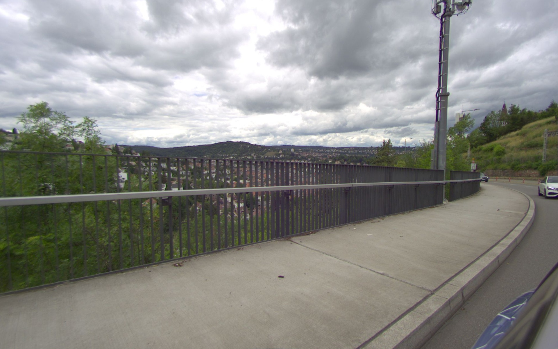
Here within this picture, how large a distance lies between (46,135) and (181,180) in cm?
429

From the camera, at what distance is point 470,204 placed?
1128 centimetres

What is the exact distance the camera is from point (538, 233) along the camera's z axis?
7.19 meters

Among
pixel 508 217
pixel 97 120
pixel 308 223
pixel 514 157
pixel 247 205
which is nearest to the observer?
pixel 247 205

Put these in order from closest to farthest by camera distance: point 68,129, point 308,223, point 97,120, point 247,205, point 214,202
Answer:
point 214,202
point 247,205
point 68,129
point 97,120
point 308,223

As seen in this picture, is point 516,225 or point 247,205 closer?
point 247,205

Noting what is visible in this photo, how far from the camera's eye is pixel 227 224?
122 feet

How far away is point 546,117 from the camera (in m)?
75.9

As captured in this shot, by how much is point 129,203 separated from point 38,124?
3180 millimetres

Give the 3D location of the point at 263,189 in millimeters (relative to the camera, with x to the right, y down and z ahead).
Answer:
(-186, 279, 4506)

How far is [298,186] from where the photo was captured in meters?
5.06

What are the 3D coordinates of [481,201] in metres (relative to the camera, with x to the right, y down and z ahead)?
(8.95, 1.25, 12.50)

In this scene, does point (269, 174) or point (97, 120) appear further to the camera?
point (97, 120)

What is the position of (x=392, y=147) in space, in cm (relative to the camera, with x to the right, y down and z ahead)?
(2772, -553, 6845)

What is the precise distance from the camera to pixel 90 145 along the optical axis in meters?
6.95

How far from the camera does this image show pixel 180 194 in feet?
11.8

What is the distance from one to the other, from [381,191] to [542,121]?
99.0 m

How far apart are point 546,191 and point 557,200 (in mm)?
4587

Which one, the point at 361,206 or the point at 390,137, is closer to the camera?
the point at 361,206

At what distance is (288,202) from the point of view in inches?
203

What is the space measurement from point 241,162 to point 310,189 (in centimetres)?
171

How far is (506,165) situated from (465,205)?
68.0 m

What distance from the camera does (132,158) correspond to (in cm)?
331
